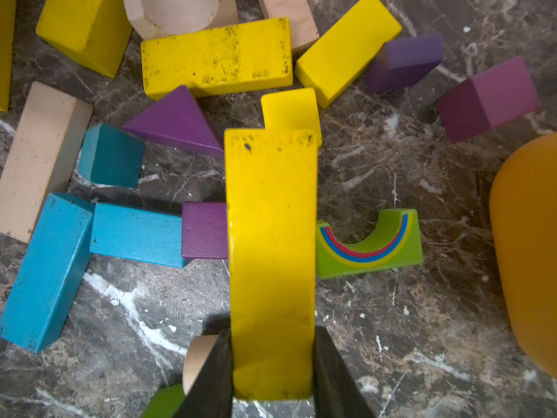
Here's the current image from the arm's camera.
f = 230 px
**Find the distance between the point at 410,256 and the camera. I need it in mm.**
approx. 130 mm

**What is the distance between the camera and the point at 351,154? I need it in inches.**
approx. 6 in

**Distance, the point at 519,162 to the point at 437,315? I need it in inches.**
approx. 4 in

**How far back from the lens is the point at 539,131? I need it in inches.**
approx. 6 in

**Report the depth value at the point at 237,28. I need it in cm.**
approx. 13 cm

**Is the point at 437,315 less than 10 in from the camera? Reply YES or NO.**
YES

